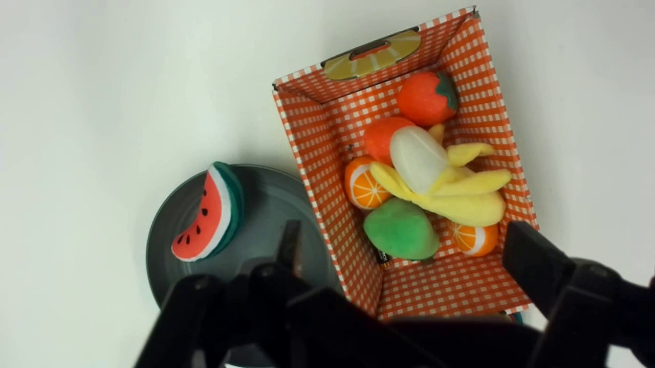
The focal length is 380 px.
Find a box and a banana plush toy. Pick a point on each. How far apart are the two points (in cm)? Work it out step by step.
Box: at (333, 96), depth: about 39.5 cm
Banana plush toy: at (431, 180), depth: about 32.7 cm
Offset across the image: about 12.3 cm
Depth offset = 39.5 - 32.7 = 6.8 cm
Total distance = sqrt(offset across the image^2 + depth offset^2) = sqrt(12.3^2 + 6.8^2) = 14.1 cm
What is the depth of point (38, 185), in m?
0.49
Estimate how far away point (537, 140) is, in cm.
41.0
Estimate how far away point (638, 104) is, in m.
0.39
